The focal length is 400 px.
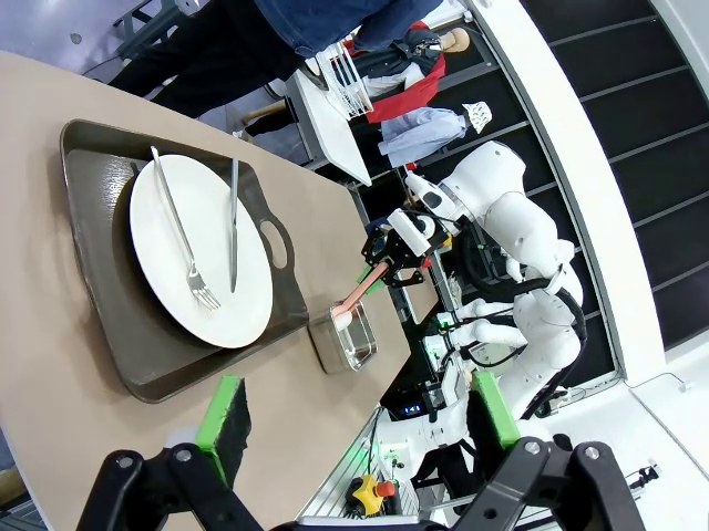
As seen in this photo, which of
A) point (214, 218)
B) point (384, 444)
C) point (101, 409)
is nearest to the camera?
point (101, 409)

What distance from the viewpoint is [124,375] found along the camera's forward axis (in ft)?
0.982

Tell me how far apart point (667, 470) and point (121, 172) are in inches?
150.16

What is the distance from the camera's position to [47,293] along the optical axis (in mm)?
268

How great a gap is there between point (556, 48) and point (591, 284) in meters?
2.884

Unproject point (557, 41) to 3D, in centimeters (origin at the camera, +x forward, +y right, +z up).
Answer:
(379.1, 241.5, 272.8)

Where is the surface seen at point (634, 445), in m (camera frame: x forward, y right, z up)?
(2.854, 2.611, -1.621)

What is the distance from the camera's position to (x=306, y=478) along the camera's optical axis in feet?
1.674

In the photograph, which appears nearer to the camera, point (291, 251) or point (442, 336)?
point (291, 251)

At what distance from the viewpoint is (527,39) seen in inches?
152.93

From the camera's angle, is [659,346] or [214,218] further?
[659,346]

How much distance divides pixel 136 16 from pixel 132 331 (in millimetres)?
1928

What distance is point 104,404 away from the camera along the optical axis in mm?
286

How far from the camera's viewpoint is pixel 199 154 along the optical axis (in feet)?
1.701

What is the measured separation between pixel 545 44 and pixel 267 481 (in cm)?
506.4

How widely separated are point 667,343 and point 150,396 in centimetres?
544.7

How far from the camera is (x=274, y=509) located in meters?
0.424

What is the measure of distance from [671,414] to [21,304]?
14.863ft

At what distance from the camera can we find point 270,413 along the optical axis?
0.502 metres

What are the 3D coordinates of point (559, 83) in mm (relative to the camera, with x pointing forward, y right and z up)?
(3867, 2375, 2169)

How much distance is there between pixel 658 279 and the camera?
3820mm

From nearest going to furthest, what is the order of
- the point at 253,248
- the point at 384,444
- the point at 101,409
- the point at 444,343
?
the point at 101,409
the point at 253,248
the point at 384,444
the point at 444,343

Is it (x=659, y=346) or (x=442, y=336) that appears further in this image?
(x=659, y=346)
